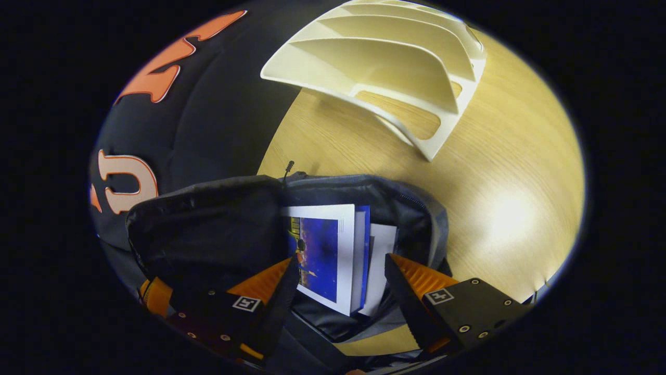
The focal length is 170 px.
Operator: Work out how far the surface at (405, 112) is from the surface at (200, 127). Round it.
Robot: 50 cm
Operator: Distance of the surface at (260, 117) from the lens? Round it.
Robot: 44 cm
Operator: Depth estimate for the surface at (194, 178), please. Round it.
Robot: 40 cm
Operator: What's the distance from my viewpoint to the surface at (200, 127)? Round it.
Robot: 32 cm
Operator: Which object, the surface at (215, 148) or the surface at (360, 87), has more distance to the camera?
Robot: the surface at (215, 148)
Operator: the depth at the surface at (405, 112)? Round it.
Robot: 22 cm
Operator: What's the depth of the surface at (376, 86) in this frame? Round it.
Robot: 25 cm
